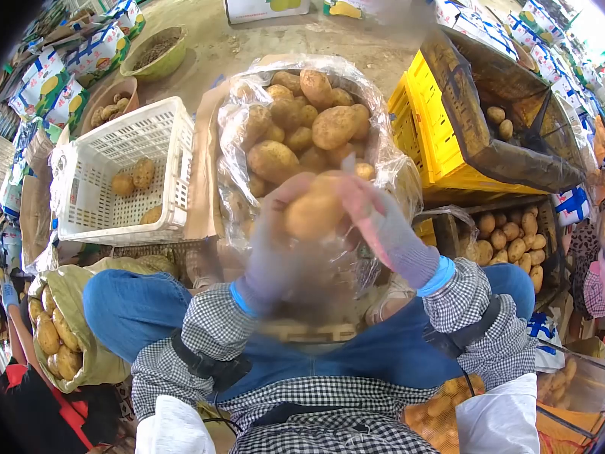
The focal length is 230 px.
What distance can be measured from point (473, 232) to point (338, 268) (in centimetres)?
42.1

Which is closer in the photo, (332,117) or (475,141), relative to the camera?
(475,141)

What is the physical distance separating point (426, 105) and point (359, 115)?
230 millimetres

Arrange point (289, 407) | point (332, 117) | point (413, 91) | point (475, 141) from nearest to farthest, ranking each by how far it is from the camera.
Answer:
point (289, 407)
point (475, 141)
point (332, 117)
point (413, 91)

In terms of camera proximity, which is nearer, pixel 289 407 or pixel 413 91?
pixel 289 407

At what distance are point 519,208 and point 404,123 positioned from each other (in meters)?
0.624

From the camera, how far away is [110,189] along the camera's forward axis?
0.760 m

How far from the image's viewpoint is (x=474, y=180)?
493 millimetres

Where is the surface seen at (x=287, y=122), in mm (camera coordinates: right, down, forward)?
(-37, -231, 481)

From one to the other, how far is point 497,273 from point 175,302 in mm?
518

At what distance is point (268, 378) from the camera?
1.156ft

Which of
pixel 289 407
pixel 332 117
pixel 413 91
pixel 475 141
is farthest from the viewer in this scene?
pixel 413 91

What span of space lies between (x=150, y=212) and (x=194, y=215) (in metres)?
0.332

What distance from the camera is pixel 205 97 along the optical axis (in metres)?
0.571

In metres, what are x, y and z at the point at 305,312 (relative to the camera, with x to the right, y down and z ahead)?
(0.006, 0.268, 0.700)

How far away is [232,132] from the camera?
433 millimetres

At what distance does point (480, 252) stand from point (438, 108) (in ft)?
1.428

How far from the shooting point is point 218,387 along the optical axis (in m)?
0.267

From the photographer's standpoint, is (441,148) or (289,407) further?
(441,148)

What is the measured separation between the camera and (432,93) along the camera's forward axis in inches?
19.48

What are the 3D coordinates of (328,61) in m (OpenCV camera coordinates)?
(0.053, -0.379, 0.434)

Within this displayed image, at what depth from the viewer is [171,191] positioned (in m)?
0.463

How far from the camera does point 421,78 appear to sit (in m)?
0.531
